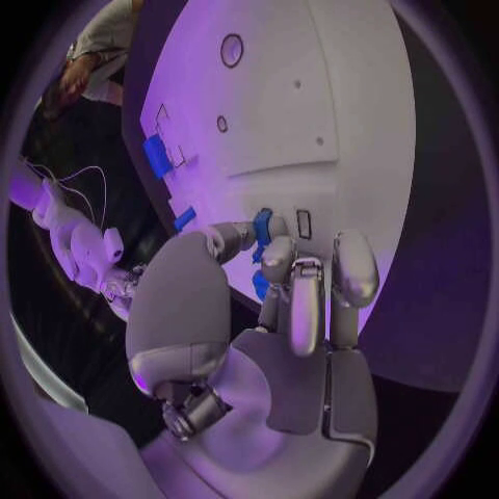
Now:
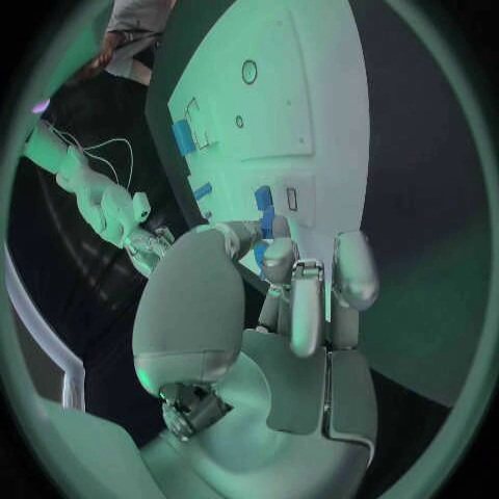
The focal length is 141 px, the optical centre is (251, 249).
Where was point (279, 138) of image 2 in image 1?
[283, 140]
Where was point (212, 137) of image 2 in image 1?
[190, 150]
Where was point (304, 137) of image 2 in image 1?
[323, 136]
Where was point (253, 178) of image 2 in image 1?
[246, 198]
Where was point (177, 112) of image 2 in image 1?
[149, 127]
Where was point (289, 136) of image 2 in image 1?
[300, 135]
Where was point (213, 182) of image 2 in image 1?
[196, 206]
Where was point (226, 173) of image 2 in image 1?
[210, 194]
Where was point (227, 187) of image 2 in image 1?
[213, 211]
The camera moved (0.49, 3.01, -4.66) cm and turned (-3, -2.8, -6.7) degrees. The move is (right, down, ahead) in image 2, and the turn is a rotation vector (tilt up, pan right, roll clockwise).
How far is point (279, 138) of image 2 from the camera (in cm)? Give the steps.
Same point in image 1: (283, 140)
Lens distortion: too large to triangulate
Depth ≈ 12.8 cm
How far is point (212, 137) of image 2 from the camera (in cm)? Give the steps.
Same point in image 1: (190, 150)
Lens distortion: too large to triangulate
Depth ≈ 19.2 cm
